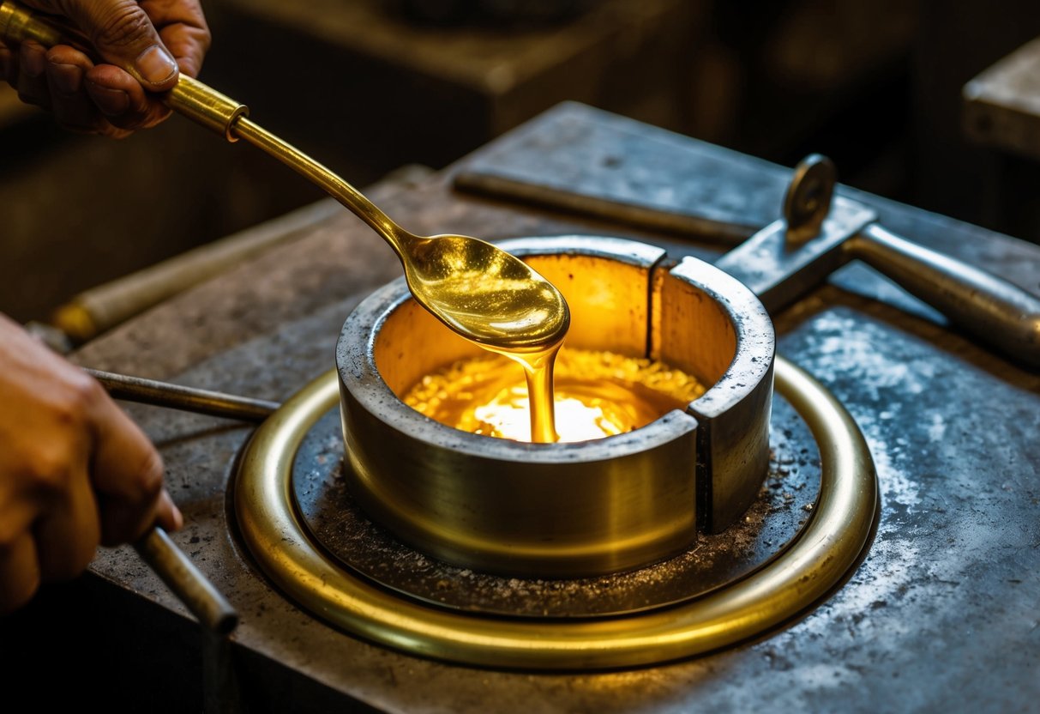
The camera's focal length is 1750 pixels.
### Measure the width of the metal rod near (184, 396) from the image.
1.1 cm.

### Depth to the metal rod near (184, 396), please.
85.0 cm.

